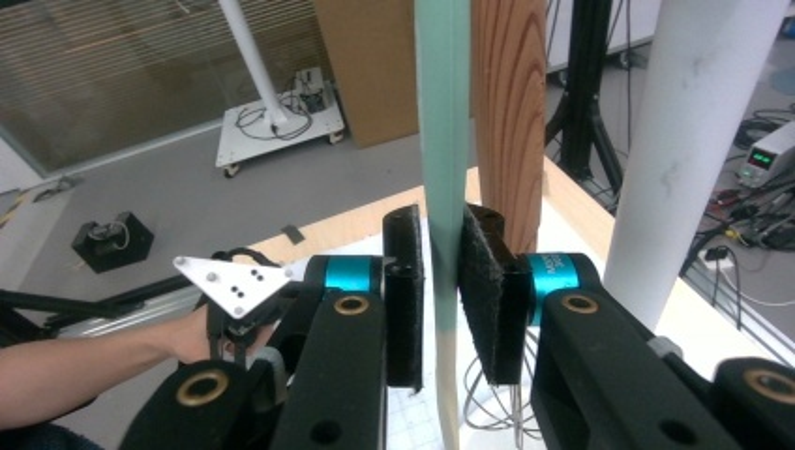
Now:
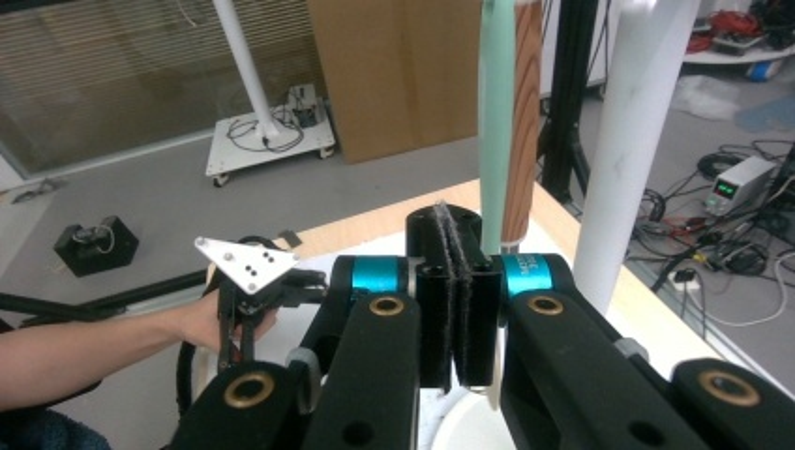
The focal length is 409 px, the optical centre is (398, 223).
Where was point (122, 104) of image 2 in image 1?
[131, 97]
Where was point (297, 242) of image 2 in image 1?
[299, 238]
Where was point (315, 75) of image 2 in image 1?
[322, 58]
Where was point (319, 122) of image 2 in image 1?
[327, 107]
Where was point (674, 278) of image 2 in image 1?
[704, 256]
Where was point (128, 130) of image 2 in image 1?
[139, 124]
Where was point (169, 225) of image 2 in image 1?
[183, 219]
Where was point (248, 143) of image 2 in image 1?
[257, 131]
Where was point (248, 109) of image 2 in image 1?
[255, 97]
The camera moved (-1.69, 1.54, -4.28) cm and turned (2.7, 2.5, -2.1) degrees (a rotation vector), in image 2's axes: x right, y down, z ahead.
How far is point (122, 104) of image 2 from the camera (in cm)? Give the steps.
Same point in image 1: (131, 97)
Lens distortion: small
With the camera's turn undone = (131, 97) rotated by (-2.7, -2.5, 2.1) degrees = (113, 104)
Shift in x = 113 - 122 = -9 px, too small to triangulate
Estimated depth ≈ 230.6 cm
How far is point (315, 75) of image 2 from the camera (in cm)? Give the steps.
Same point in image 1: (322, 58)
Lens distortion: small
With the camera's turn undone = (322, 58) rotated by (-2.7, -2.5, 2.1) degrees = (311, 76)
Shift in x = 311 - 315 = -4 px, too small to triangulate
Estimated depth ≈ 242.2 cm
